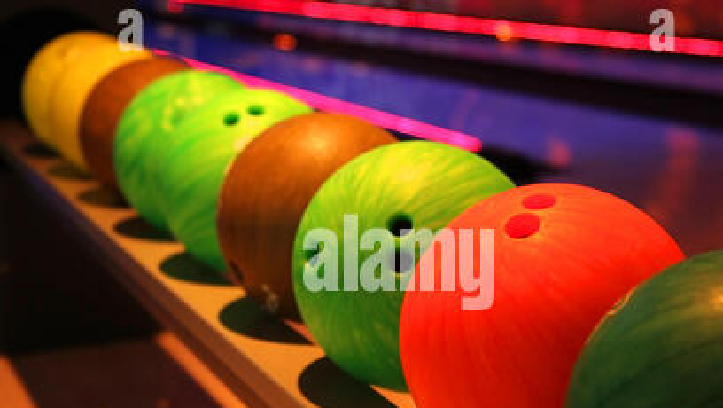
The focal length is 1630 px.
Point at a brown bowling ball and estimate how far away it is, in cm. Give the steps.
Location: (282, 197)
Edges: (238, 282), (326, 114)
Span in the image = √((326 - 238)² + (282 - 114)²) = 190 px
Actual span ≈ 19.8 cm
Distance from the camera = focal length × actual span / span in the image = 1630 × 19.8 / 190 = 169.9 cm
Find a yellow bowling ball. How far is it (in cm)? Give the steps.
Location: (80, 93)
Edges: (55, 148), (114, 41)
Span in the image = √((114 - 55)² + (148 - 41)²) = 122 px
Actual span ≈ 18.0 cm
Distance from the camera = focal length × actual span / span in the image = 1630 × 18.0 / 122 = 240.5 cm
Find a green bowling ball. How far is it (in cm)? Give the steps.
Location: (349, 263)
Edges: (325, 350), (433, 142)
Span in the image = √((433 - 325)² + (350 - 142)²) = 234 px
Actual span ≈ 21.7 cm
Distance from the camera = focal length × actual span / span in the image = 1630 × 21.7 / 234 = 151.2 cm
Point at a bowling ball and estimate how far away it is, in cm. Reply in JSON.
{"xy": [521, 321], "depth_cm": 128.7}
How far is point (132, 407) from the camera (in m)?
2.660
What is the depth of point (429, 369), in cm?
134.2
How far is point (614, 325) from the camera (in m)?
1.192
